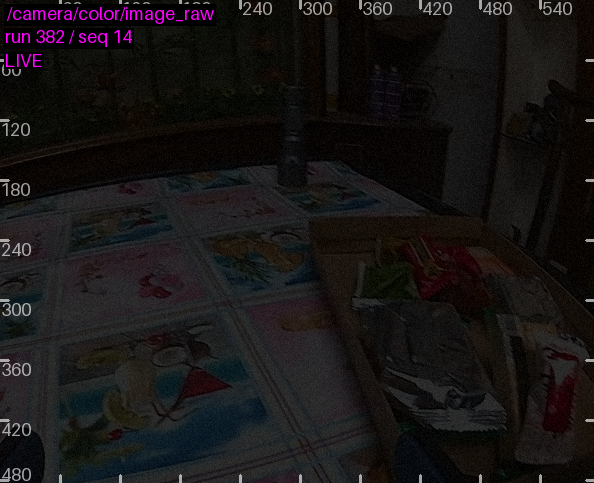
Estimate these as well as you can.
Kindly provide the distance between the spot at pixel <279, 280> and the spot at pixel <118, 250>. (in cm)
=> 17.9
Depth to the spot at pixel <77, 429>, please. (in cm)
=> 19.6
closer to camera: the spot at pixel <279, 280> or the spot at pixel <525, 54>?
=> spot at pixel <279, 280>
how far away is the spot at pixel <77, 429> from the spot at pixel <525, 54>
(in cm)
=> 159.1
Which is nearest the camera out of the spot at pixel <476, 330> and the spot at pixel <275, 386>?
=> spot at pixel <275, 386>
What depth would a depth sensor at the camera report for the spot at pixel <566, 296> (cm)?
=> 30.3
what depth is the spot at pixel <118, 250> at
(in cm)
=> 41.1
